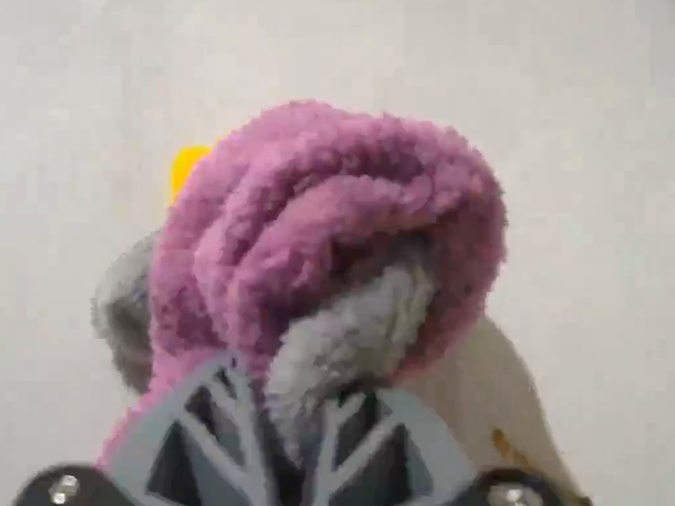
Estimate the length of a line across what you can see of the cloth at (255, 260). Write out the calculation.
True size ≈ 4.4 cm
Edge pixels: (191, 174), (348, 386)
Size in the image = √((348 − 191)² + (386 − 174)²) = 264 px
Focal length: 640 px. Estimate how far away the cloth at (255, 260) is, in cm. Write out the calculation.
Depth = focal length × true size / size in the image = 640 × 4.4 / 264 = 10.7 cm
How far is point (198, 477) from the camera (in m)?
0.084
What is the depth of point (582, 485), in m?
0.142
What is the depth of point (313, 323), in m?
0.097
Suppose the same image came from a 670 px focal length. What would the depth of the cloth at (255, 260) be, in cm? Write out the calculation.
Depth = focal length × true size / size in the image = 670 × 4.4 / 264 = 11.2 cm
